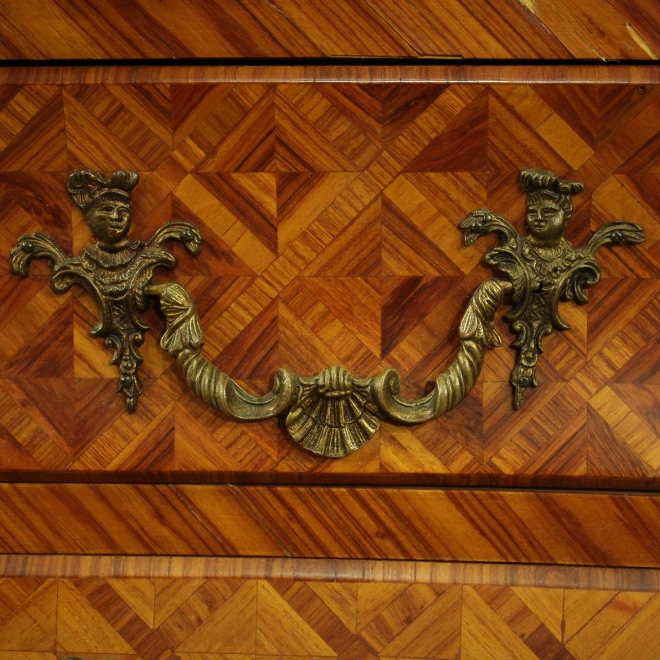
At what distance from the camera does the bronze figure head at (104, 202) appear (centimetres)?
It's 39.1 cm away.
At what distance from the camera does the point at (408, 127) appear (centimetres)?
It's 38.9 cm away.
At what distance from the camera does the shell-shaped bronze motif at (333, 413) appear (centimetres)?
It's 38.9 cm away.
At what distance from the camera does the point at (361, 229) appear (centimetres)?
It's 39.2 cm away.
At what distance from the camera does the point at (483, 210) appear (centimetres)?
It's 38.8 cm away.
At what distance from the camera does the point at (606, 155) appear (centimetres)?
It's 38.7 cm away.
